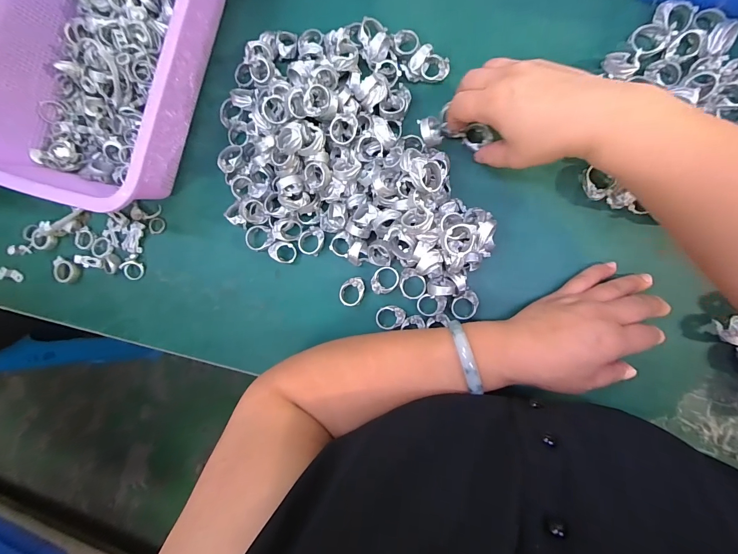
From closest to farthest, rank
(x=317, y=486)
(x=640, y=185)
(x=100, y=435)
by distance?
1. (x=317, y=486)
2. (x=640, y=185)
3. (x=100, y=435)

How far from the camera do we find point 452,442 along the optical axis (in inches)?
8.49

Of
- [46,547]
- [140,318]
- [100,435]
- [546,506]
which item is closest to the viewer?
[546,506]

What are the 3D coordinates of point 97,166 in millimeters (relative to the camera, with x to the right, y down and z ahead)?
(-295, -120, 366)

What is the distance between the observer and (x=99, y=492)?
1189 mm

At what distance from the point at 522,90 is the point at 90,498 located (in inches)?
66.63

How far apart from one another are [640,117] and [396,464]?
0.267 m

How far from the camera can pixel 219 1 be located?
361mm

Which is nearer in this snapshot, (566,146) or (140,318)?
(566,146)

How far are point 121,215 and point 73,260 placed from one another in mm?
73

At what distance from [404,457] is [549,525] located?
3.23 inches

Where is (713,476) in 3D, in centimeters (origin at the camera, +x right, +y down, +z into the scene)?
(19.9, 11.5, 19.5)

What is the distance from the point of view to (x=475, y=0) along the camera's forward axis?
1.104ft

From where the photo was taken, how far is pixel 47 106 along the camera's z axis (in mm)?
377

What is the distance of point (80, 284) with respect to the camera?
39.0 cm

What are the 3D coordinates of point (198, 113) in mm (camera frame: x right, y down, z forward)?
(-191, -183, 378)

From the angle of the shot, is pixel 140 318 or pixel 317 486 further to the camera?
pixel 140 318

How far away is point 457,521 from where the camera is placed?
0.573ft

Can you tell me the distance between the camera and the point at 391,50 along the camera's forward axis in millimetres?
331

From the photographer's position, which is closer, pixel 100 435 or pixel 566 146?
pixel 566 146

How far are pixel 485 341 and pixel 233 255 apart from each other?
270 mm

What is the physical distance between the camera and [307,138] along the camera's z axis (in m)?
0.311

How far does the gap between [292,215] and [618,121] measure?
0.271 m
